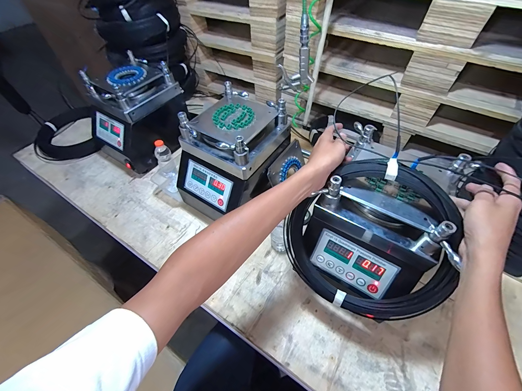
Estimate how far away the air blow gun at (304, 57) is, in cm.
59.5
